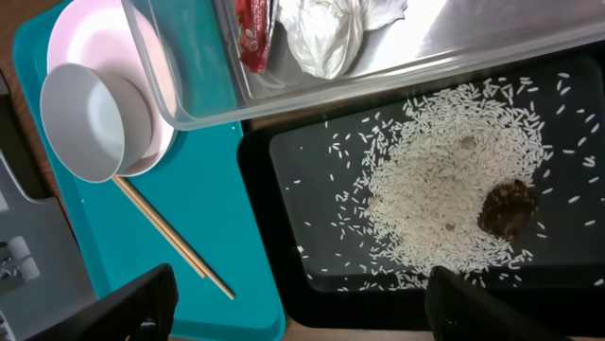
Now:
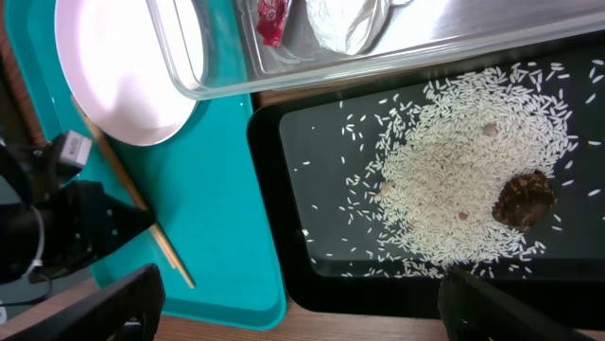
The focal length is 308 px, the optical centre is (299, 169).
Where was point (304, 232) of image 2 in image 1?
[299, 249]
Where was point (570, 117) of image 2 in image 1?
[543, 128]
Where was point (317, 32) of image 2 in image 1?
[297, 59]
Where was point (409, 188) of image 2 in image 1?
[396, 202]
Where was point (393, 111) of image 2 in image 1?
[376, 128]
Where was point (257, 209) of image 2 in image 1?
[253, 228]
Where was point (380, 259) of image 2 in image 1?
[374, 272]
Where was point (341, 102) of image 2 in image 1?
[326, 122]
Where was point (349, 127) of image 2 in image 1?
[335, 146]
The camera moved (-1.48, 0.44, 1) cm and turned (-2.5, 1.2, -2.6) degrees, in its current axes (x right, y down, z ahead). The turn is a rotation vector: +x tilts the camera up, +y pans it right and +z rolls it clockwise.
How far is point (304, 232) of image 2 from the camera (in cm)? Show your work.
In image 1: (299, 249)
Lens distortion: small
Without the rotation = (299, 249) rotated by (2.5, -1.2, 2.6) degrees = (289, 235)
Shift in x = 289 - 304 = -15 px
Pixels from centre = 289 - 299 = -10 px
Depth = (focal length * move right - pixels from centre * move ahead) / shift = (308 * (-1.48) - (-10) * 1) / (-15) = (-455.84 - (-10)) / (-15) = -445.84 / (-15) = 29.7 cm
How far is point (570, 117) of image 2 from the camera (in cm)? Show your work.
In image 1: (543, 128)
Lens distortion: small
Without the rotation = (543, 128) rotated by (2.5, -1.2, 2.6) degrees = (536, 126)
Shift in x = 536 - 570 = -34 px
Pixels from centre = 536 - 299 = 237 px
Depth = (focal length * move right - pixels from centre * move ahead) / shift = (308 * (-1.48) - 237 * 1) / (-34) = (-455.84 - 237) / (-34) = -692.84 / (-34) = 20.4 cm
